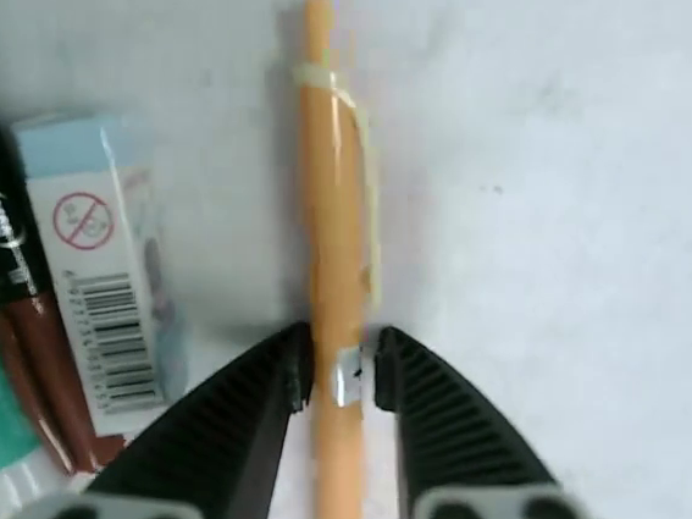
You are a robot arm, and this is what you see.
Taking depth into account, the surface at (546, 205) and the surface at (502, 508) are 3.4 in apart.
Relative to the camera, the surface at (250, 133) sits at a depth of 5.1 in.
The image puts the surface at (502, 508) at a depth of 2.9 in.
